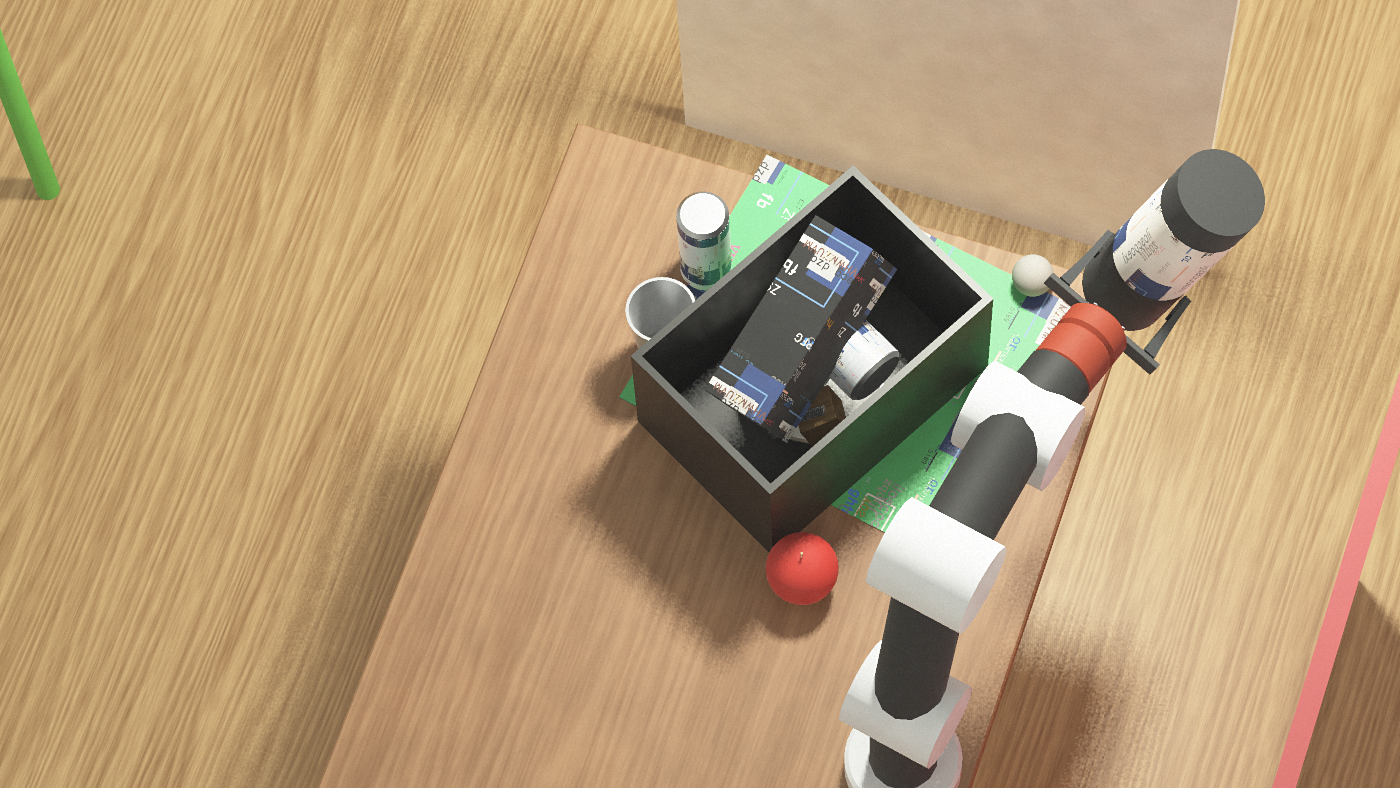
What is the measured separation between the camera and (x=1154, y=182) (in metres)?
5.090

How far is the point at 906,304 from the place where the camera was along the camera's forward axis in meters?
4.584

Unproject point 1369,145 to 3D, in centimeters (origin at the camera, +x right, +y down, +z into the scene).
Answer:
(79.7, -29.6, 533.7)

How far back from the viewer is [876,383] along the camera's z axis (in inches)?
174.31

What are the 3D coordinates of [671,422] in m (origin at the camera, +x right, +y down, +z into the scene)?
(-0.028, 0.028, 4.441)

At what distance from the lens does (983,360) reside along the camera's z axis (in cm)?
453.1

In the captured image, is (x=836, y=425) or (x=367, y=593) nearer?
(x=836, y=425)

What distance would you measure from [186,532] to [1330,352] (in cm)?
134.8

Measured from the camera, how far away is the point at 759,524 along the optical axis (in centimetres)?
444.1

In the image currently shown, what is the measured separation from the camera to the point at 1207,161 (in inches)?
163.67

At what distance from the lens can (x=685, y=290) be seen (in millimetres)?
4490

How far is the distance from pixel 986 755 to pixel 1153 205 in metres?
1.052

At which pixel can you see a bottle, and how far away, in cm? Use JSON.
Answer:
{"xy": [1175, 238], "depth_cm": 416.6}

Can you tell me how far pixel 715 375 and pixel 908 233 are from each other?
25.0 cm

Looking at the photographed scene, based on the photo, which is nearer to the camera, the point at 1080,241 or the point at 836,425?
the point at 836,425

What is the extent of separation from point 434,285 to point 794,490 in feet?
3.388

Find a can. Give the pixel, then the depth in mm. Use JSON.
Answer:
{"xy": [703, 239], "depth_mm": 4480}

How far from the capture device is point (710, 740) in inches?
173.82
